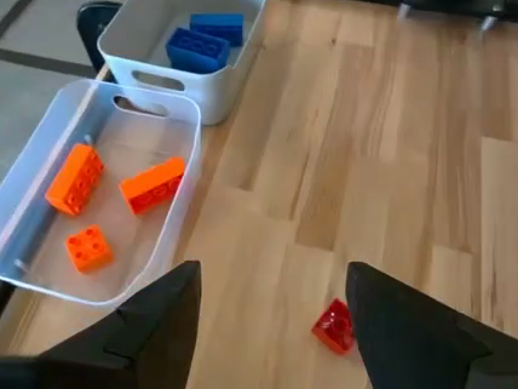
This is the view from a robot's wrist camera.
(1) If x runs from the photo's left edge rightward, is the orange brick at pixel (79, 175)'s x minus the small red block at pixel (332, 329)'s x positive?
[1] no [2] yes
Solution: 1
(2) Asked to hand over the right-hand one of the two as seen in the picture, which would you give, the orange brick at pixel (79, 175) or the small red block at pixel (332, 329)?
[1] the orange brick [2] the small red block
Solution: 2
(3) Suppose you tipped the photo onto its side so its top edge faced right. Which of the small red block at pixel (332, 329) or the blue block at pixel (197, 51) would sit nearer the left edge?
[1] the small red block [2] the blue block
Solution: 1
